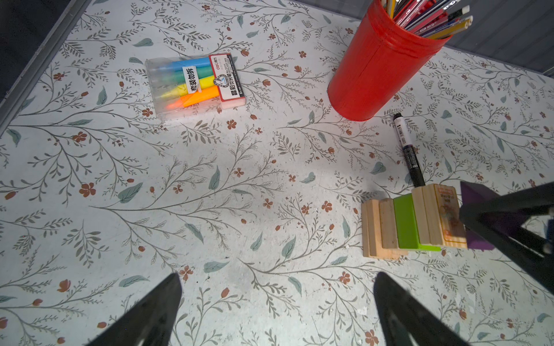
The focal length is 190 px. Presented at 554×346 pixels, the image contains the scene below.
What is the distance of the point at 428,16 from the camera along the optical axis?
26.3 centimetres

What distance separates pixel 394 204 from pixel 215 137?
0.275 m

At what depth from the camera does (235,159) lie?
30.4 centimetres

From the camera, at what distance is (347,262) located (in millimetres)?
283

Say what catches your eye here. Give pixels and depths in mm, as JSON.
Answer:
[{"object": "green block", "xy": [404, 221], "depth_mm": 240}, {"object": "black marker", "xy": [408, 149], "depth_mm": 354}]

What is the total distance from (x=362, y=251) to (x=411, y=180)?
16.0 centimetres

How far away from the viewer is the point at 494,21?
1.412ft

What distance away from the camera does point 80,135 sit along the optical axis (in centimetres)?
27.5

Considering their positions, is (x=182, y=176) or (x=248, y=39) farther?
(x=248, y=39)

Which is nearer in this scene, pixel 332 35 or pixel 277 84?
pixel 277 84

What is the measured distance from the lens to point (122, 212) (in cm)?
25.4

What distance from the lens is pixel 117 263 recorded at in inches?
9.27

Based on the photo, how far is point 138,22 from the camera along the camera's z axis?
0.353m

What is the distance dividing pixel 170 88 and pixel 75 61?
16.1cm

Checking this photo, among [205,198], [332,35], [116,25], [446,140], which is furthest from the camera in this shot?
[332,35]

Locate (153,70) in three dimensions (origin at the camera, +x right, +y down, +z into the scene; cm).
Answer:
(-19.3, -14.9, 30.3)

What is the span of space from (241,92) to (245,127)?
0.178 ft

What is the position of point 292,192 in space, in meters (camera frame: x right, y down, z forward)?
(0.023, 0.029, 0.303)
